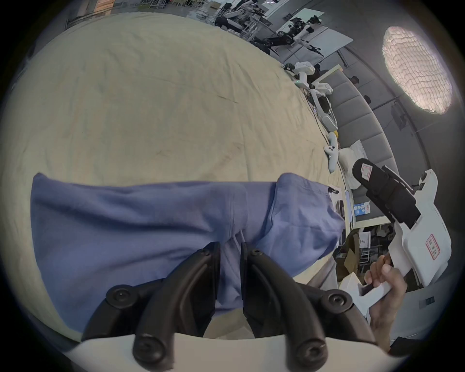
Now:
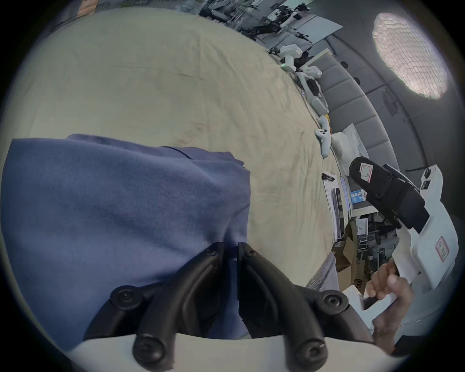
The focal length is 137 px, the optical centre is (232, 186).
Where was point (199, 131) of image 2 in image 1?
[238, 150]
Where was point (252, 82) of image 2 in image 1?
[273, 104]
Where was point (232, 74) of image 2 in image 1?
[258, 96]
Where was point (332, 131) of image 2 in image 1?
[340, 147]
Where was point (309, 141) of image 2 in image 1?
[318, 157]
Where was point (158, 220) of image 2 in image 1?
[214, 216]
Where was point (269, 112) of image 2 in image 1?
[287, 132]
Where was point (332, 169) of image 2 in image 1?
[337, 183]
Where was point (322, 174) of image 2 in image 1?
[328, 187]
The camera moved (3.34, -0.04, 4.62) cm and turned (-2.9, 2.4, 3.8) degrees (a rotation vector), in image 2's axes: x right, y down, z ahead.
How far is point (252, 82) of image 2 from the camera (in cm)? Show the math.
In image 1: (273, 104)
Lens distortion: too large to triangulate
Estimated depth ≈ 25.1 cm
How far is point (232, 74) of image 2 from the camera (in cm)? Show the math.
In image 1: (258, 96)
Lens distortion: too large to triangulate
Estimated depth ≈ 21.6 cm
